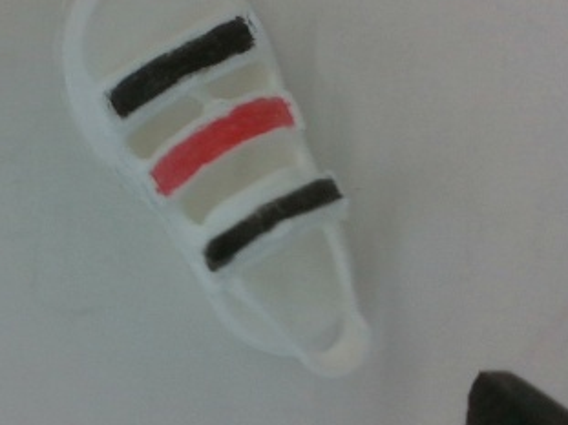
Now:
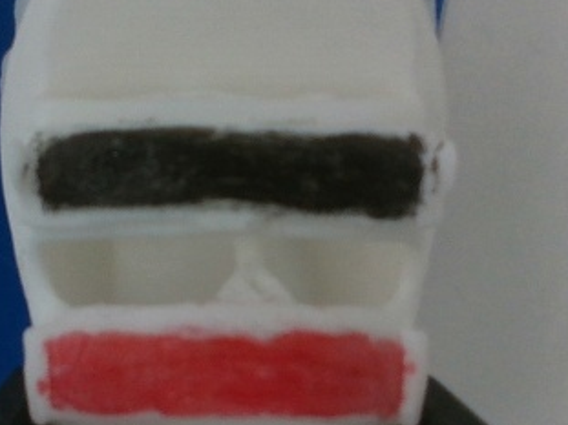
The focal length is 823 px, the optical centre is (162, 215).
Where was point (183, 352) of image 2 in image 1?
moved
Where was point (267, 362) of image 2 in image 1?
moved
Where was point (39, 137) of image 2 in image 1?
moved
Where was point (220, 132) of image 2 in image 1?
moved
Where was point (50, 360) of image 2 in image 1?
moved
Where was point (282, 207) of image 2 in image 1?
moved
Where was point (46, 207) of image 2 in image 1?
moved
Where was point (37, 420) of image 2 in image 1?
on the gripper
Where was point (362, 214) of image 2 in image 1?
moved
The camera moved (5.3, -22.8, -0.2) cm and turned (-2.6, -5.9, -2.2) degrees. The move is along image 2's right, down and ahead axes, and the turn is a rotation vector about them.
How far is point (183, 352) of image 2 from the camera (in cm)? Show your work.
Match in image 1: it moved, so can't triangulate
Depth ≈ 8.5 cm
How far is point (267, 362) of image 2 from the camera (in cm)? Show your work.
Match in image 1: it moved, so can't triangulate
Depth ≈ 8.4 cm
